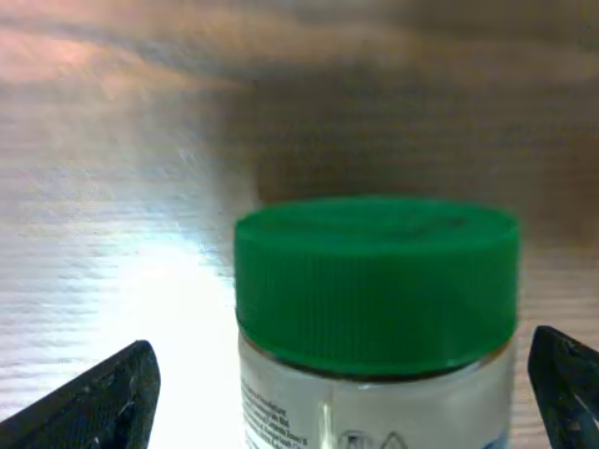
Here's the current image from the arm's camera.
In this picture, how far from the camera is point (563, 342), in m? 0.076 metres.
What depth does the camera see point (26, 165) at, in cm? 12.9 centimetres.
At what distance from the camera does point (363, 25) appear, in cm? 12.0 centimetres.
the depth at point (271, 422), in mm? 79 millimetres.
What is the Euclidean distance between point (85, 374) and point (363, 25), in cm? 11.3 centimetres.
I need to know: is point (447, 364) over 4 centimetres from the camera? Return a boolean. True
